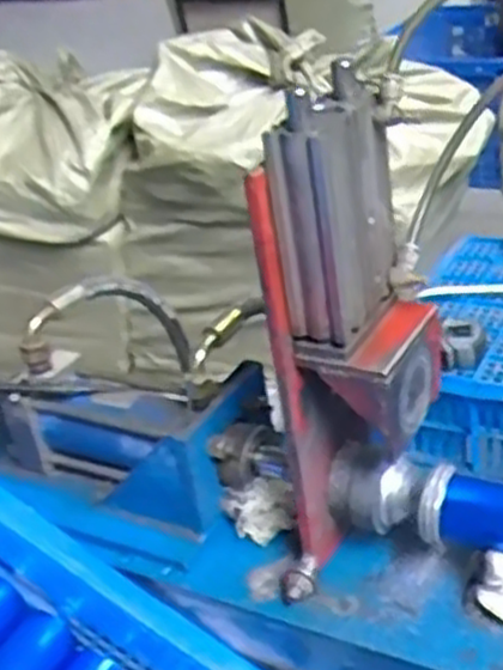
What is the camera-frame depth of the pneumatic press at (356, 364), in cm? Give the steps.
Edge pixels: (288, 91), (329, 559)
Actual size parallel to the image plane ~ 32.1 cm
Size in pixels = sqrt((329 - 288)**2 + (559 - 91)**2) = 470 px
Focal length ~ 890 px
Depth = focal length * actual size / size in pixels = 890 * 32.1 / 470 = 60.8 cm
